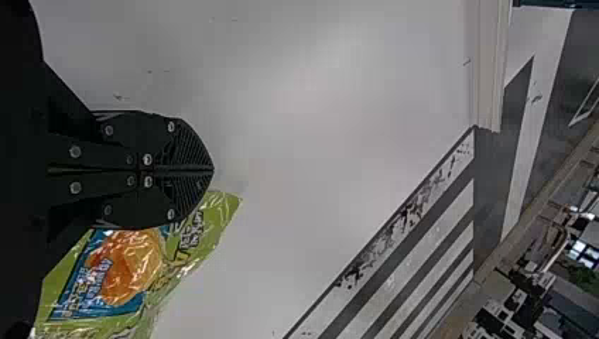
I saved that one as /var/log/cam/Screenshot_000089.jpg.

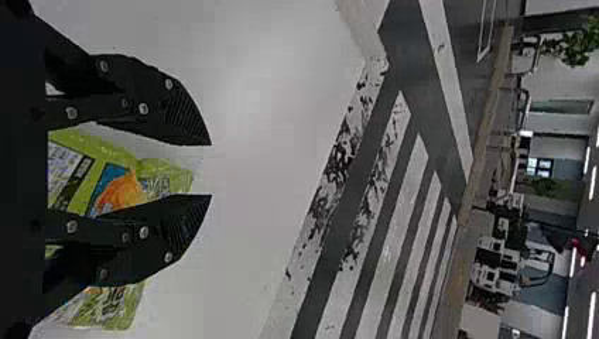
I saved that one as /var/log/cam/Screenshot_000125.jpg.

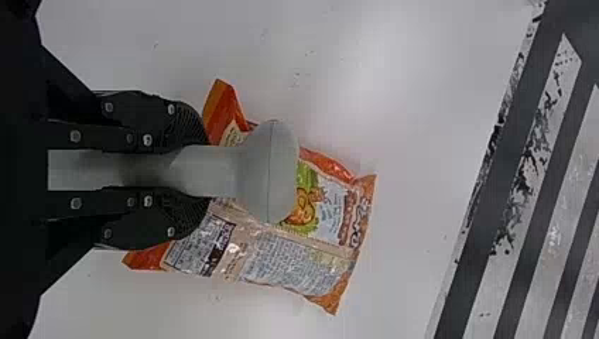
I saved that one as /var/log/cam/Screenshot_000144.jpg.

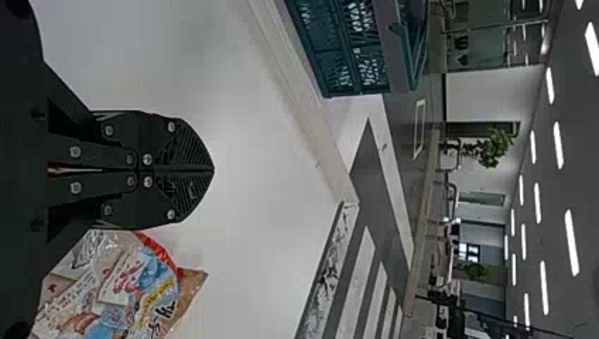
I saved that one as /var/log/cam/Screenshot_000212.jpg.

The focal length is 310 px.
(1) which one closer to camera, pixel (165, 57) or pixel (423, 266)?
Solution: pixel (165, 57)
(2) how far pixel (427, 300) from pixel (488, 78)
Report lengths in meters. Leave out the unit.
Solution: 6.44
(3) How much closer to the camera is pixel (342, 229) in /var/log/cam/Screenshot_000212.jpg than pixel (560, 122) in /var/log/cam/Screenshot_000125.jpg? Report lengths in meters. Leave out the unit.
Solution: 9.14
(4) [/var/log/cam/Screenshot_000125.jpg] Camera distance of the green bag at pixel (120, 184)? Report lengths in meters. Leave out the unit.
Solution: 0.26
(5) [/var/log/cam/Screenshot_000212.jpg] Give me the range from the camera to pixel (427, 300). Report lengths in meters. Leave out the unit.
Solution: 5.95
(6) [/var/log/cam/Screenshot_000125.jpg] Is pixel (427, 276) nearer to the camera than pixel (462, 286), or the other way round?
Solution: pixel (427, 276)
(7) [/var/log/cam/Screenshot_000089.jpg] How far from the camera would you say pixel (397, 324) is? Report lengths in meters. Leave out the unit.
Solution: 3.74
